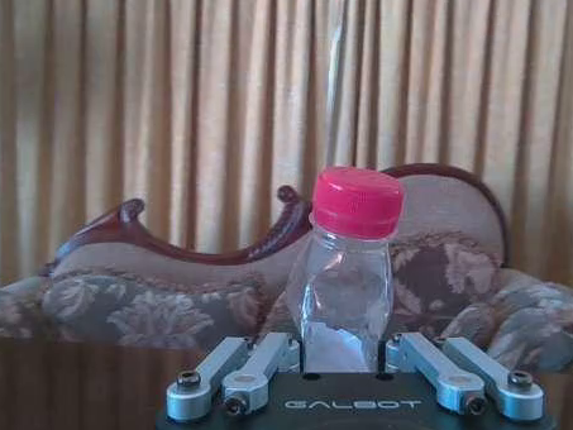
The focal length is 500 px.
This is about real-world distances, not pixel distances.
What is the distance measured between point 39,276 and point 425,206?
140.3 centimetres

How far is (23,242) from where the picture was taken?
2445 mm

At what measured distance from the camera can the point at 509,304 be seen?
1384 millimetres

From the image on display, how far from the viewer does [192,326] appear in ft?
5.072

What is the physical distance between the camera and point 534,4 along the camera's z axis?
2.196m

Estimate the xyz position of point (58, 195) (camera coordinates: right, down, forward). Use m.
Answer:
(-1.090, -0.095, 2.425)

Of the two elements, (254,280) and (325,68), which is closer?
(254,280)

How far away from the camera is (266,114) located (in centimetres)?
229.5

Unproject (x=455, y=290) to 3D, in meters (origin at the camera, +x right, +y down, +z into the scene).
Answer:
(0.509, 0.226, 1.460)

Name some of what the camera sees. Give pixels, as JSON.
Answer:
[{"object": "sofa", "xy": [292, 276]}, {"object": "cap", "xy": [357, 201]}]

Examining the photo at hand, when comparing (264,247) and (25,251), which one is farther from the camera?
(25,251)

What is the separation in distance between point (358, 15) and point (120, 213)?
135.5cm

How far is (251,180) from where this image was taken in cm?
232.7

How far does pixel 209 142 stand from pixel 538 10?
1626 millimetres

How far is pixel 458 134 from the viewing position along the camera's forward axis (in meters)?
2.275

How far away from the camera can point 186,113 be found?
2316mm

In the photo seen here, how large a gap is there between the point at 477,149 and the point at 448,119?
0.198m
